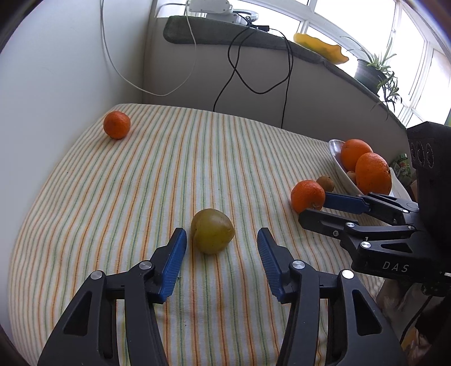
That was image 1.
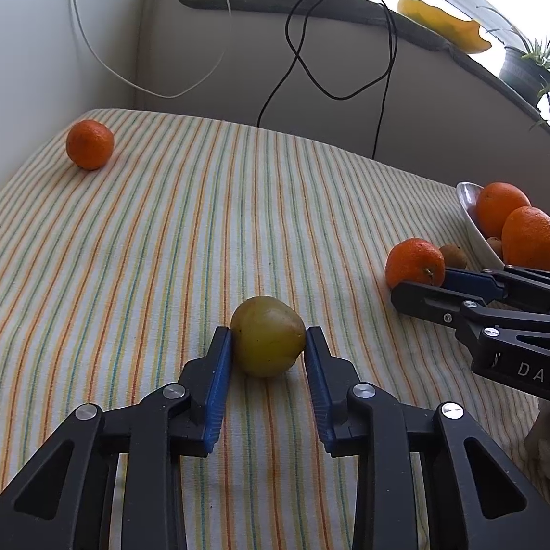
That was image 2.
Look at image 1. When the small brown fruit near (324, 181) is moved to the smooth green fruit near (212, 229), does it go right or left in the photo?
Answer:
Left.
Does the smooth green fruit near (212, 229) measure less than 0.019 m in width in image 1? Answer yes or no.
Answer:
No.
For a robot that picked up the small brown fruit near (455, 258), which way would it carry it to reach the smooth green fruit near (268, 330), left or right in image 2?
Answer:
Left.
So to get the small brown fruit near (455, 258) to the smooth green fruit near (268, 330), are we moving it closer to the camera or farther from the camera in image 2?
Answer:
Closer.
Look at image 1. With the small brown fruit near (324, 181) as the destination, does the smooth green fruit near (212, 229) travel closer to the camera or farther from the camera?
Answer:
Farther.
